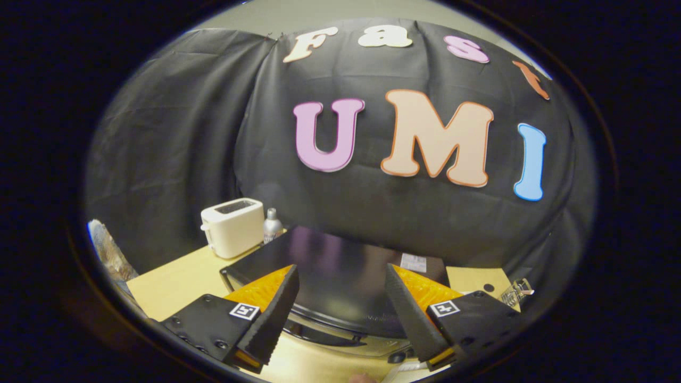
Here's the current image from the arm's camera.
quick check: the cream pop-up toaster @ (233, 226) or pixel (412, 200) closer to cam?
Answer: the cream pop-up toaster @ (233, 226)
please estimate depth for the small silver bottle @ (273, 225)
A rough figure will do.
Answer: approximately 43 centimeters
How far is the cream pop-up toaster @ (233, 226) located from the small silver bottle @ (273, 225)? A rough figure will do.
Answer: approximately 13 centimeters
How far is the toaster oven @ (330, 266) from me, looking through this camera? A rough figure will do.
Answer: approximately 24 centimeters
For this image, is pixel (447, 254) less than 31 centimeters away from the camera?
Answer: no
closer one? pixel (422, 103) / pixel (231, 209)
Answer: pixel (422, 103)
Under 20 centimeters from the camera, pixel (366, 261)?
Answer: no
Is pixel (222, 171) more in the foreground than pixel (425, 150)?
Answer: no
